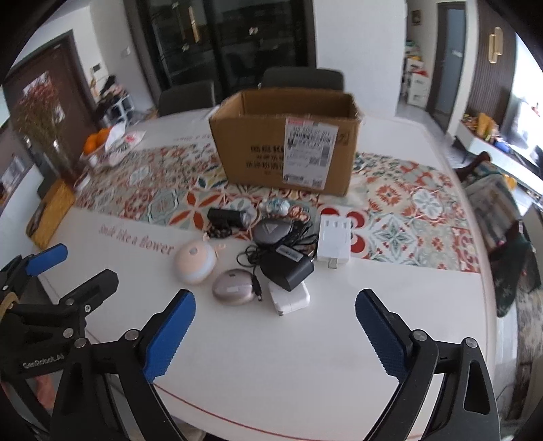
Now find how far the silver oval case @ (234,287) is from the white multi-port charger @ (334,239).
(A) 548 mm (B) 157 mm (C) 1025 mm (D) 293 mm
B

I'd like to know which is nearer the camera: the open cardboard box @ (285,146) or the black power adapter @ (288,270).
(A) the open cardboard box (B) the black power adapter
B

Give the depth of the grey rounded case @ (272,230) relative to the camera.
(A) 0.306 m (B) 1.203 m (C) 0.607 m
A

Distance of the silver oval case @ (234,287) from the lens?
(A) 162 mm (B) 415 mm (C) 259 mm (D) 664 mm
C

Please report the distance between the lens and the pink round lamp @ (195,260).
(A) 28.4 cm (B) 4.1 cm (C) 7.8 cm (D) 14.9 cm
A

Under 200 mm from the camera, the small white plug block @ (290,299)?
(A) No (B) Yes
A

